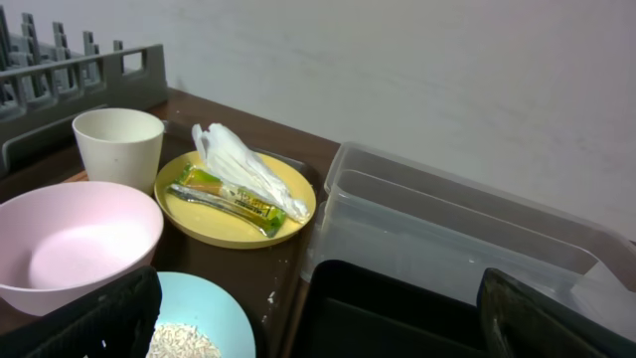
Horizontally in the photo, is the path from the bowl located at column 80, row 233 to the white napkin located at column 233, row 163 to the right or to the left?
right
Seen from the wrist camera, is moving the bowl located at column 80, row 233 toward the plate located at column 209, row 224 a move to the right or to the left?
right
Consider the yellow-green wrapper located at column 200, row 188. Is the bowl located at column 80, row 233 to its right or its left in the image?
left
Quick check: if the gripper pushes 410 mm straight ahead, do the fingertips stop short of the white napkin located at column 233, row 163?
no
